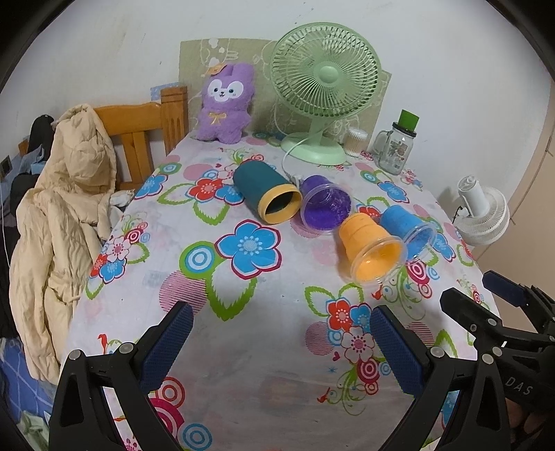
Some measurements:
[request] Does the green desk fan at [323, 90] or the purple plush toy at [225, 104] sit farther from the camera?
[reply] The purple plush toy.
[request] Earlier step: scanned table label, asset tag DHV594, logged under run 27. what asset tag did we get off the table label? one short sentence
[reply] The asset tag was DHV594.
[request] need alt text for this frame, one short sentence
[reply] A robot gripper reaches over a table with a floral cover, with several cups, a fan and a plush toy on it.
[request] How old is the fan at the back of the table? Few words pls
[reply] Can't tell from the photo.
[request] Please tell me the depth of the purple cup at [324, 205] as seen from the camera.
[reply] 34.3cm.
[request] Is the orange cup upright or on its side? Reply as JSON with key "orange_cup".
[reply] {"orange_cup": "on its side"}
